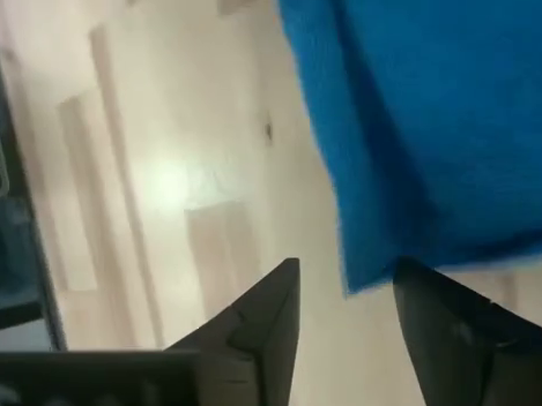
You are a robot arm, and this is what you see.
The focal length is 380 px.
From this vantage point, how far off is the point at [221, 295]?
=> Estimated at 18.2 cm.
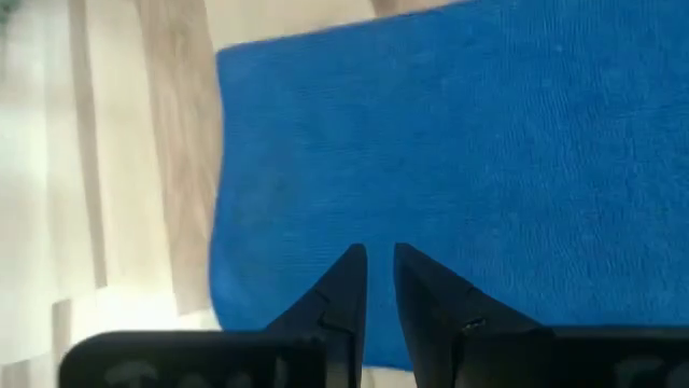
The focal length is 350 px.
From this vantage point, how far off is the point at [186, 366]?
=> Estimated at 3.7 cm.
